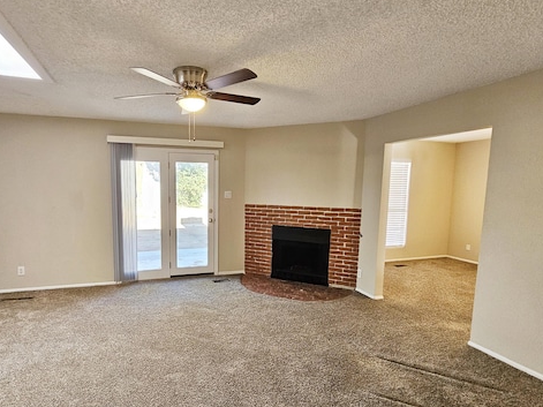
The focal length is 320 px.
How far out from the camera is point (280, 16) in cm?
181

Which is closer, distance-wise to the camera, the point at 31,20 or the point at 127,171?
the point at 31,20

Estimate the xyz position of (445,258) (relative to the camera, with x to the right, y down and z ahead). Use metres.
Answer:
(3.53, 1.17, 7.02)

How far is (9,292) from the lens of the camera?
3.91m

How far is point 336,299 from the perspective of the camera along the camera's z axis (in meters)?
4.33

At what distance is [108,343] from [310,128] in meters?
3.88

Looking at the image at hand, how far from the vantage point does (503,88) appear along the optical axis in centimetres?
302

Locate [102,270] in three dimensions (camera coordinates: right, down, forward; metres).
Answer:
(-2.55, 1.01, 4.44)

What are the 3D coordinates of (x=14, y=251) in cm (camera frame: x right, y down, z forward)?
(-352, 66, 392)

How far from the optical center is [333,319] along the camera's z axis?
3647mm

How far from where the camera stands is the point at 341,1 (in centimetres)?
169

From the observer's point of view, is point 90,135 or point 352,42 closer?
point 352,42

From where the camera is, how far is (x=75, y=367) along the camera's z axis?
2392 mm

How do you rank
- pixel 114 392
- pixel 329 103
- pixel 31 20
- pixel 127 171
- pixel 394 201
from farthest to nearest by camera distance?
pixel 394 201 → pixel 127 171 → pixel 329 103 → pixel 114 392 → pixel 31 20

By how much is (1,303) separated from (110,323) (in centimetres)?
164

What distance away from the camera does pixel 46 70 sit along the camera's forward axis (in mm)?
2430

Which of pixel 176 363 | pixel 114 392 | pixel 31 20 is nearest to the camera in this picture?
pixel 31 20

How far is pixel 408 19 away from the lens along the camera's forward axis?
1901mm

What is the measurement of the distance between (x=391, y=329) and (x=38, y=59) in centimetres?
405

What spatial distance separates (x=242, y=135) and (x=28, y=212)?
3.35m

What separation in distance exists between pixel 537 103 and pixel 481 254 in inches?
52.5

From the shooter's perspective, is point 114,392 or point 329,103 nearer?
point 114,392

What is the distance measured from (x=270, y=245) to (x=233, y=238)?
63 centimetres
